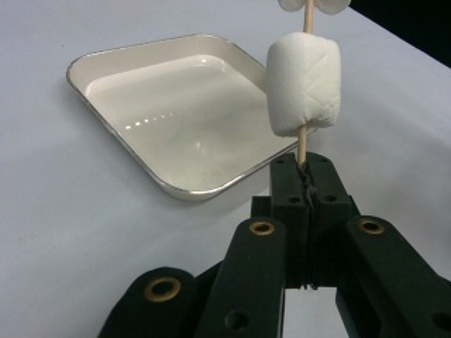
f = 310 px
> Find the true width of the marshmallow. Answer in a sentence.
The estimated width of the marshmallow is 2.6 cm.
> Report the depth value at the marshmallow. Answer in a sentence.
Along the camera's viewing axis, the marshmallow is 9.9 cm out.
